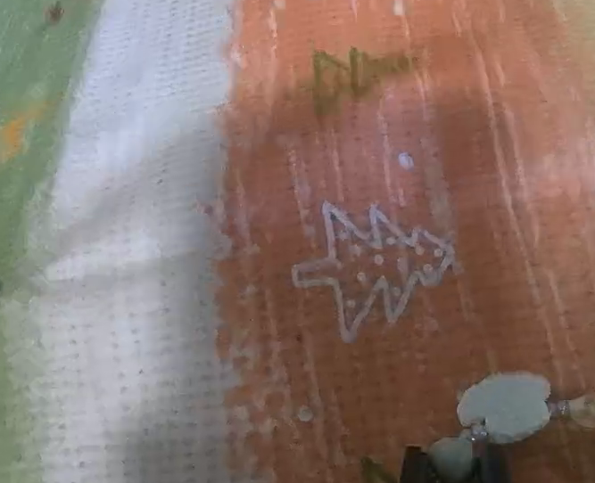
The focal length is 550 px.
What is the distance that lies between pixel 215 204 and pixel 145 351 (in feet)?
0.151

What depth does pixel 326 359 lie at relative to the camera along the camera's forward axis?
134 millimetres

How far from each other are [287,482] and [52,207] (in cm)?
12.5

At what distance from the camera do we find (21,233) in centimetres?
18.1

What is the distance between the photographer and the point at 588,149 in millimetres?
137

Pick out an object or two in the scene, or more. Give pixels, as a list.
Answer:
- pale shell-and-star bracelet (503,409)

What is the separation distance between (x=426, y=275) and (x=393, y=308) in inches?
0.47

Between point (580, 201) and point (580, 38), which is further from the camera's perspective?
point (580, 38)

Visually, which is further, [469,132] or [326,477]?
[469,132]

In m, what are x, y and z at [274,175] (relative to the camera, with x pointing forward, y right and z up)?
(0.160, -0.007, 0.019)

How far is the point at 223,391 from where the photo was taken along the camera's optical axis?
13.6cm

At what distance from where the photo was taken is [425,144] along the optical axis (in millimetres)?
152

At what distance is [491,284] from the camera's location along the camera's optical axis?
130 mm

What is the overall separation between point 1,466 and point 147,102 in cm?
12.9

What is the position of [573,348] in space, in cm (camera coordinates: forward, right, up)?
(11.7, 6.5, -2.5)

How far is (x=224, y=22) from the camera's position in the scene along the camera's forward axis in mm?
199

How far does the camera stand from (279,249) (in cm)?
15.0
